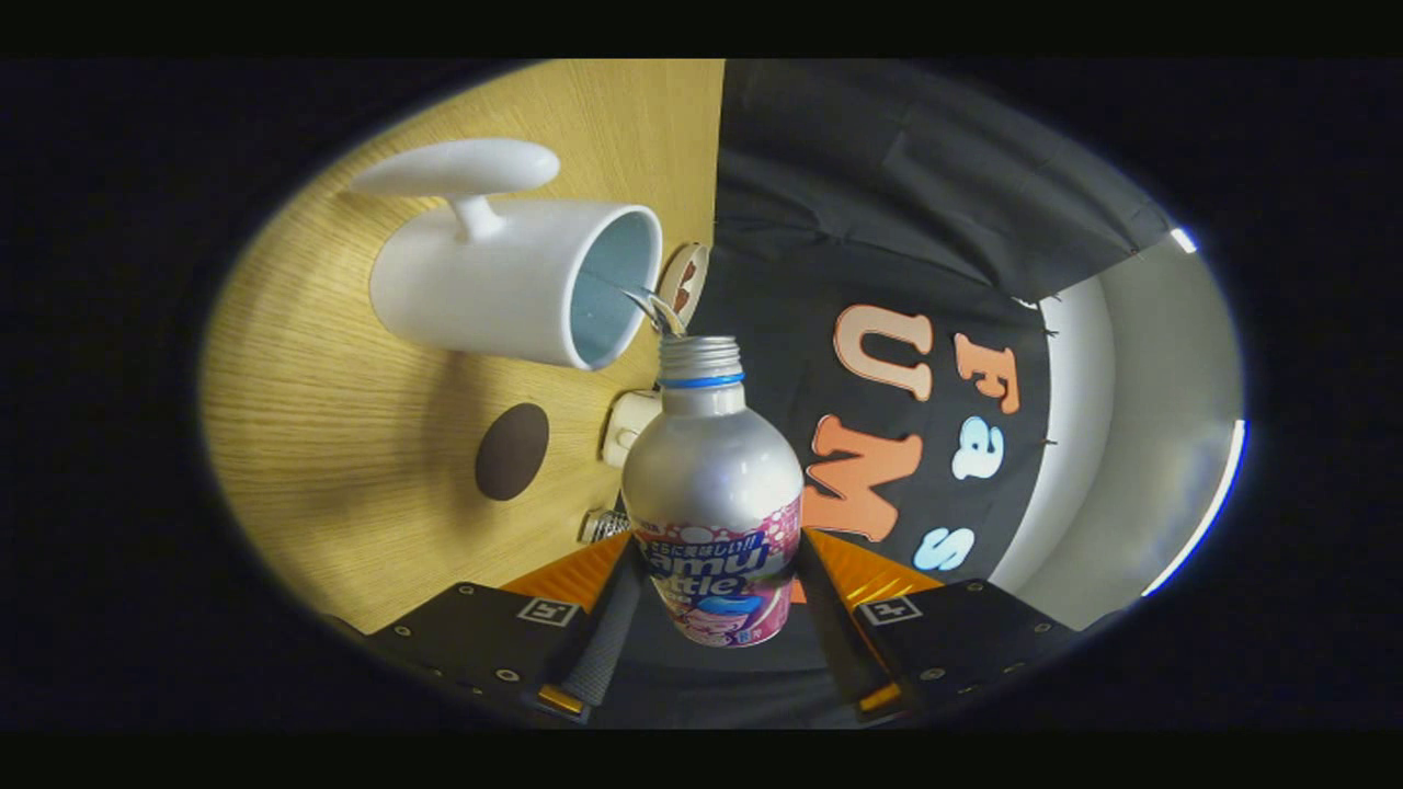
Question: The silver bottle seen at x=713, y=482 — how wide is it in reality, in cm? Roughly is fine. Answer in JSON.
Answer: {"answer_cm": 6}

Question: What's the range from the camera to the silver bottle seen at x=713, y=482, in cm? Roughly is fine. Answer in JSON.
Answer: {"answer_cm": 10}

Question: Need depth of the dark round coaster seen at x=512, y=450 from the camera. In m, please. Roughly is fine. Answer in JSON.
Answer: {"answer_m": 0.26}

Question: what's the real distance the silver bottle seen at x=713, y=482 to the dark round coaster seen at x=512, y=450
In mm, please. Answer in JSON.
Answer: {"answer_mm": 227}

